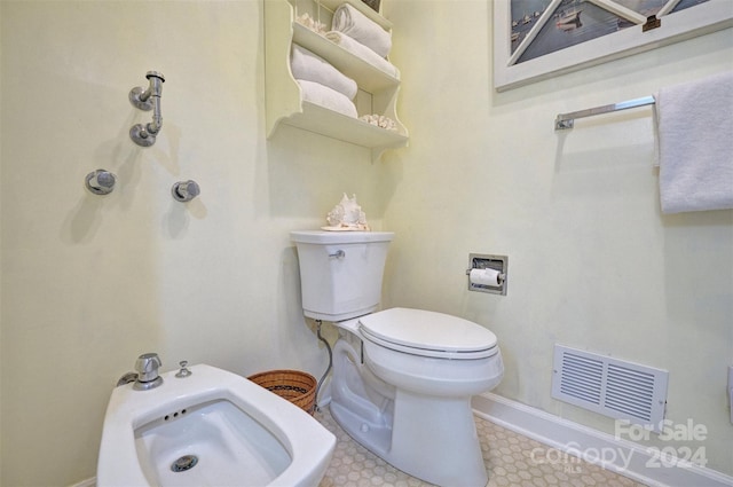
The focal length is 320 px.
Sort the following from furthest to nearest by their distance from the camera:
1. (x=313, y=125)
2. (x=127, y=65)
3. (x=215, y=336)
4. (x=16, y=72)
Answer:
(x=313, y=125), (x=215, y=336), (x=127, y=65), (x=16, y=72)

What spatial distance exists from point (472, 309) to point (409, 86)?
107cm

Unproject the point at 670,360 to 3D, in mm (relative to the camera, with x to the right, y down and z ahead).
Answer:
(915, 351, 960)

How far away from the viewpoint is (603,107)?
986 mm

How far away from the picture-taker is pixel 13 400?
74cm

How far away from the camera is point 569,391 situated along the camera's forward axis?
1126 millimetres

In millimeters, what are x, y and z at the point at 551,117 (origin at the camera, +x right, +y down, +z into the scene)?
(663, -452, 1145)

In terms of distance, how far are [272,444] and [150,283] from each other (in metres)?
0.58

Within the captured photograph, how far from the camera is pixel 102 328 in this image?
33.5 inches

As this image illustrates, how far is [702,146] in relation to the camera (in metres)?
0.85

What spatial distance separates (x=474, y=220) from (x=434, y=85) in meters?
0.64

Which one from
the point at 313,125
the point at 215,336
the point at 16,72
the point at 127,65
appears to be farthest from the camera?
the point at 313,125

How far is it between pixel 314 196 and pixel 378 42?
28.8 inches

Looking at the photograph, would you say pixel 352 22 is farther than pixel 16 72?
Yes

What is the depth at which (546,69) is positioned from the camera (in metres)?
1.13

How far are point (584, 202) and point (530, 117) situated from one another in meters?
0.37

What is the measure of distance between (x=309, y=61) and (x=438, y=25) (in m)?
0.65

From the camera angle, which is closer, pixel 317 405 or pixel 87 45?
pixel 87 45

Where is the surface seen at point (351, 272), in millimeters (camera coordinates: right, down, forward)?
(-59, 110, 1228)

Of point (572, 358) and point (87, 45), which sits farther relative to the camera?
point (572, 358)

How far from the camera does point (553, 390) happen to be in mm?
1158

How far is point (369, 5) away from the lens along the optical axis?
1.44 metres

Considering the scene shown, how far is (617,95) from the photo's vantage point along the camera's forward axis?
1.03 m
